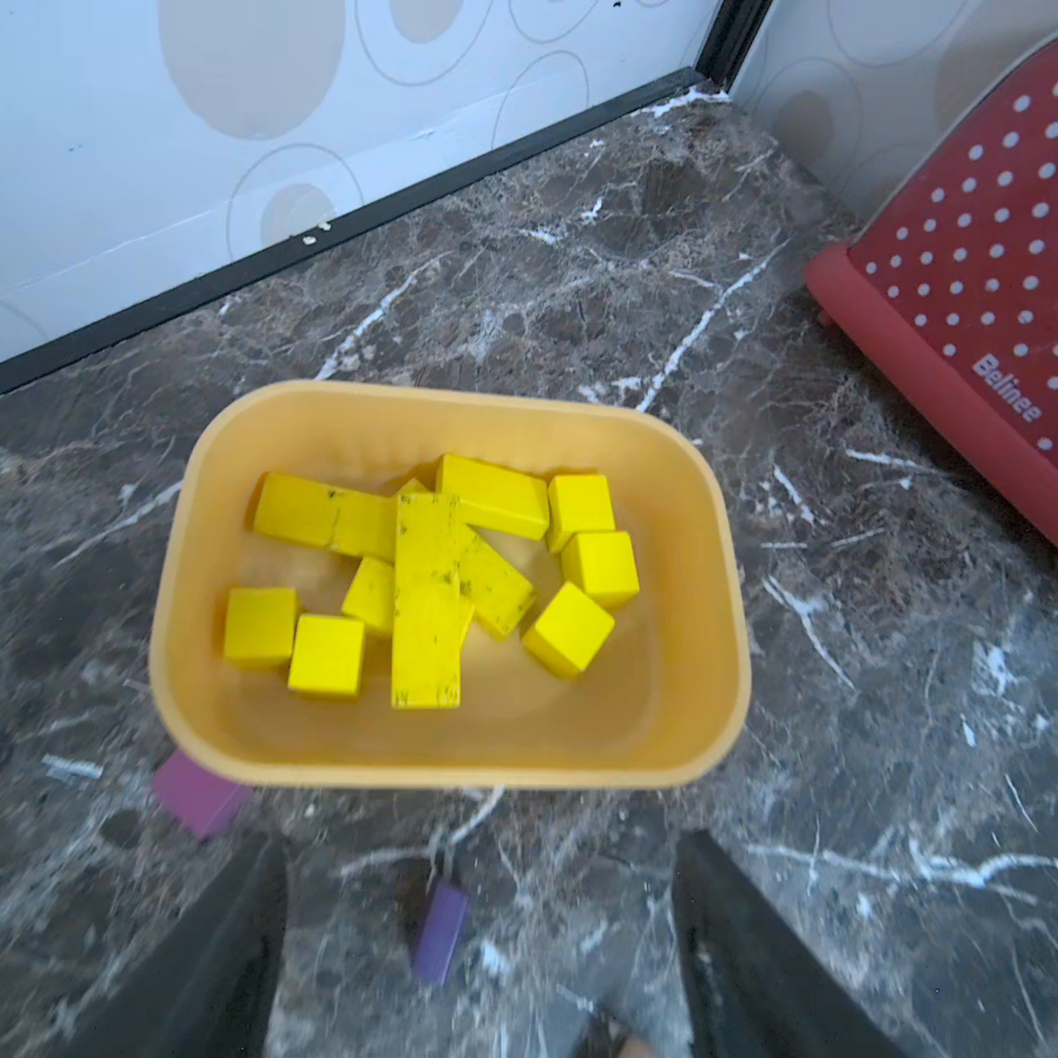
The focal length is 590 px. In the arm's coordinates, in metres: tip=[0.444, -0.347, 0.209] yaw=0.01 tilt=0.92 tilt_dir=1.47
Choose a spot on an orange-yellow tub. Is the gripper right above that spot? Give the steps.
Orange-yellow tub: pixel (641, 725)
Where the gripper would land: (421, 838)
Offset right in the image ≈ 0.109 m
Offset up in the image ≈ 0.047 m
Image right, in the arm's axes = (cos(yaw), sin(yaw)) = (cos(0.01), sin(0.01)) = (1.000, 0.010)
Image up, in the arm's axes = (-sin(yaw), cos(yaw)) = (-0.010, 1.000)
Move = offset right × image right + offset up × image up = 0.109 × (1.000, 0.010) + 0.047 × (-0.010, 1.000) = (0.109, 0.048) m
Target = tip + move = (0.444, -0.347) + (0.109, 0.048) = (0.553, -0.299) m
Length of the move = √(0.109² + 0.048²) = 0.119 m
Lined up (within 0.02 m)? 0.119 ≥ 0.02, so no
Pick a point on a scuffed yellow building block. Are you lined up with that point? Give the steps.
Scuffed yellow building block: pixel (570, 629)
Where the gripper would land: (421, 838)
Offset right in the image ≈ 0.067 m
Offset up in the image ≈ 0.083 m
Image right, in the arm's axes = (cos(yaw), sin(yaw)) = (cos(0.01), sin(0.01)) = (1.000, 0.010)
Image up, in the arm's axes = (-sin(yaw), cos(yaw)) = (-0.010, 1.000)
Move = offset right × image right + offset up × image up = 0.067 × (1.000, 0.010) + 0.083 × (-0.010, 1.000) = (0.066, 0.084) m
Target = tip + move = (0.444, -0.347) + (0.066, 0.084) = (0.510, -0.263) m
Length of the move = √(0.066² + 0.084²) = 0.107 m
Lined up (within 0.02 m)? 0.107 ≥ 0.02, so no
